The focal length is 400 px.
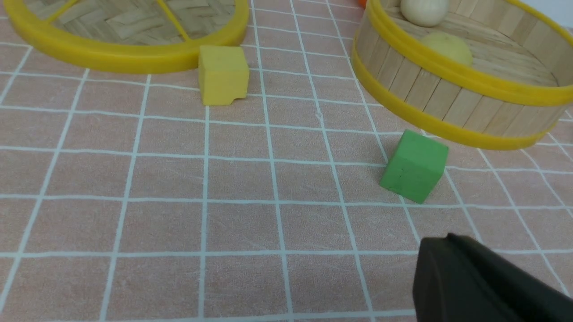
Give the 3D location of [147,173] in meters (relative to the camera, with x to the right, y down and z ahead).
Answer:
(-0.100, 0.005, 0.285)

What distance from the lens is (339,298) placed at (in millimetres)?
255

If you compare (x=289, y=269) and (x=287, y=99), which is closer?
(x=289, y=269)

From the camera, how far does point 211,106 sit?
1.160 ft

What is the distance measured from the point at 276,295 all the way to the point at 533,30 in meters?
0.425

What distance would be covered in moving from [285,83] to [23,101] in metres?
0.222

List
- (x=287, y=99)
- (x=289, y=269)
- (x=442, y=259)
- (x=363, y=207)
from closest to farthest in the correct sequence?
(x=442, y=259) → (x=289, y=269) → (x=363, y=207) → (x=287, y=99)

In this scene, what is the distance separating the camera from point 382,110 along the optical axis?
1.323ft

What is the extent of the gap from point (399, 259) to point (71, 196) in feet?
0.737

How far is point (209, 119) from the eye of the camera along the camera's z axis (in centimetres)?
34.2

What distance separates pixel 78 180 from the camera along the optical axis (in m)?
0.266

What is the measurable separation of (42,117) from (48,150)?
36 millimetres

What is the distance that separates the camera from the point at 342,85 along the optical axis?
420 millimetres

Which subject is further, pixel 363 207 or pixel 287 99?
pixel 287 99

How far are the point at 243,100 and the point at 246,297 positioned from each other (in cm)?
19.2

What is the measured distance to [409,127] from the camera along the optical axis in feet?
1.282

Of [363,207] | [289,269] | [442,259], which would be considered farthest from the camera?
[363,207]

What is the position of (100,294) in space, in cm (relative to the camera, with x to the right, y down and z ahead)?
(-10.1, 6.9, 21.8)

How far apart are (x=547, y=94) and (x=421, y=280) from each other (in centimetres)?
31.5

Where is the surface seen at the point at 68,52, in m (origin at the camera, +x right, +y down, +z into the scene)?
(-0.185, -0.095, 0.340)

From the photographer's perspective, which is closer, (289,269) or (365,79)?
(289,269)

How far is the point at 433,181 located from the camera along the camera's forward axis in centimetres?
30.5

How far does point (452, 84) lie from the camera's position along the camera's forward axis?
35.3cm
